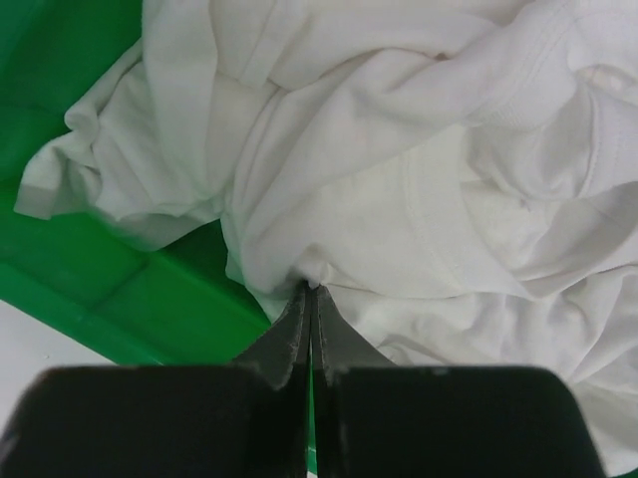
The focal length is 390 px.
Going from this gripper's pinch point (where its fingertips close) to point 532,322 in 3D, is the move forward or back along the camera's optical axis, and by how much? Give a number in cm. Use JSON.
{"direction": "forward", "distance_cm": 2.9}

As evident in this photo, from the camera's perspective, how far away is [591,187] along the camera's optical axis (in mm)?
143

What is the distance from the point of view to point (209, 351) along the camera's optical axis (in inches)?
5.47

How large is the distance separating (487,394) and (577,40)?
137 mm

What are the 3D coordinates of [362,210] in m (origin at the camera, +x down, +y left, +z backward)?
(-0.011, -0.016, -0.140)

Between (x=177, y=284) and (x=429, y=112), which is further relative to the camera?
(x=177, y=284)

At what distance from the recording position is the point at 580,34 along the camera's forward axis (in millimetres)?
125

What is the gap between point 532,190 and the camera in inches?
5.64

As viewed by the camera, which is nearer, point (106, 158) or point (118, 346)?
point (118, 346)

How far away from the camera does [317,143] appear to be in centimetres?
12.2

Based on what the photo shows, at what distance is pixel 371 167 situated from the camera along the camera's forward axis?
0.440ft

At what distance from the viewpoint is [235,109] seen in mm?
137

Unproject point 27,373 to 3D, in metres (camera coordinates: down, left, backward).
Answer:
(0.064, 0.138, -0.183)

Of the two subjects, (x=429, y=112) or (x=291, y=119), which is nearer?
(x=429, y=112)

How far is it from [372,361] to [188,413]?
2.10 inches

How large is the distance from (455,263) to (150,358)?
118 mm

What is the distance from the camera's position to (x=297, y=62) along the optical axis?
4.80 inches

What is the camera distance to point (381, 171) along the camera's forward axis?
136 millimetres

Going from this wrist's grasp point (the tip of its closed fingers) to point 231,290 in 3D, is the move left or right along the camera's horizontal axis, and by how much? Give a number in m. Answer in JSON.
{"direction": "left", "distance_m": 0.037}

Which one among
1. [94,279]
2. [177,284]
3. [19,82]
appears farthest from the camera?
[177,284]

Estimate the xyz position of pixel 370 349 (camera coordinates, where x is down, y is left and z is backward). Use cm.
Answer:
(2.4, -1.2, -8.7)

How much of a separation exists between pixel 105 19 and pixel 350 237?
0.106 m

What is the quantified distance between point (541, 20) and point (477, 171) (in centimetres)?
5.3

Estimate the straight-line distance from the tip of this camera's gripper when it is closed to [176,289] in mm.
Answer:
55

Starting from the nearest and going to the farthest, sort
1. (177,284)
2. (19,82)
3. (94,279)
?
(19,82) < (94,279) < (177,284)

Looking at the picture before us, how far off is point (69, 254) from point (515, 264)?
0.177 meters

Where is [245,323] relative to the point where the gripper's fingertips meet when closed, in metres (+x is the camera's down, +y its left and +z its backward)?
(0.015, 0.028, -0.016)
